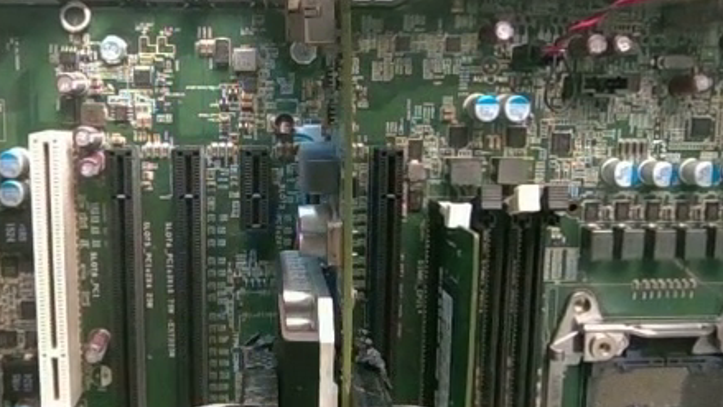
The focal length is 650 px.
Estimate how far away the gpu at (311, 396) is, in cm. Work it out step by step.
True size ~ 1.2 cm
Opposite edges: (278, 397), (336, 396)
Apparent size = sqrt((336 - 278)**2 + (397 - 396)**2) = 58 px
Distance = focal length * true size / apparent size = 650 * 1.2 / 58 = 13.4 cm
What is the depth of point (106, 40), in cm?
19.9
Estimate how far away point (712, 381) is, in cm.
21.8
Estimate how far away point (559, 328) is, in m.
0.214
